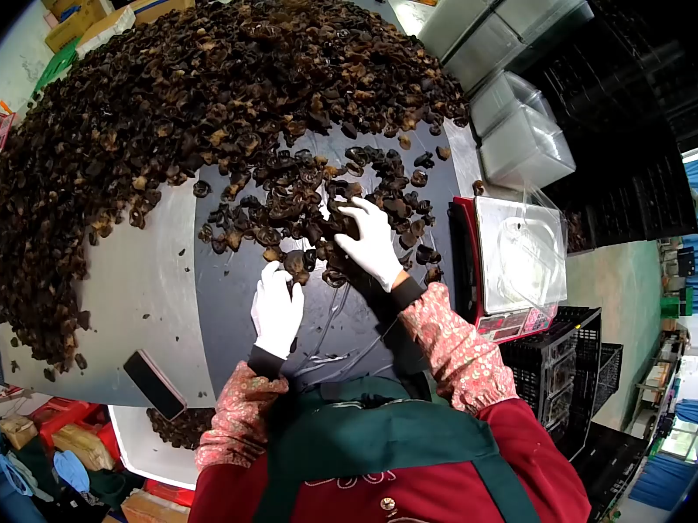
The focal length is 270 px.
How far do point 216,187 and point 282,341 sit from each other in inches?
12.63

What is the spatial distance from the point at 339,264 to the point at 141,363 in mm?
455

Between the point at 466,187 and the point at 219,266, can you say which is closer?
the point at 219,266

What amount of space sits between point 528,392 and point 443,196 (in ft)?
1.831

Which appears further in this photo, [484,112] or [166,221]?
[484,112]

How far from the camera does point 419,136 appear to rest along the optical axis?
567mm

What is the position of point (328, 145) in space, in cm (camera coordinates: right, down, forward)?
(-4.1, -24.2, 52.1)

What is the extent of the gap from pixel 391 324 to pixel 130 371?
566 millimetres

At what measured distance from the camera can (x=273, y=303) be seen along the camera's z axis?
40.7 cm

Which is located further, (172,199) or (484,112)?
(484,112)

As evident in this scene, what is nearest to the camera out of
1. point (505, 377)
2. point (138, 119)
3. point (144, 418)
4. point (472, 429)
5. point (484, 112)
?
point (472, 429)

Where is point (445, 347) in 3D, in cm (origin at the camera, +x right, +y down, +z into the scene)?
(14.3, 12.5, 35.9)

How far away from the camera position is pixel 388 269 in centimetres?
41.4

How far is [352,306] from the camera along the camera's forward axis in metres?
0.491

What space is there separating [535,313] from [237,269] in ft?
2.137

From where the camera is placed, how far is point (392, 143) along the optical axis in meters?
0.551

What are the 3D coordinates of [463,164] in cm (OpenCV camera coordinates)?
(28.2, -24.1, 58.4)

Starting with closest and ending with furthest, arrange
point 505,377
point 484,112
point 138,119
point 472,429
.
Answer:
point 472,429
point 505,377
point 138,119
point 484,112

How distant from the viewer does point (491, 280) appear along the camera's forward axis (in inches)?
17.57

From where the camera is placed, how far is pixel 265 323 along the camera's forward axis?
40.2 cm

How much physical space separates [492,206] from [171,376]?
2.359ft

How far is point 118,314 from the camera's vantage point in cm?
39.6

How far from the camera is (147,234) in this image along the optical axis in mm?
427
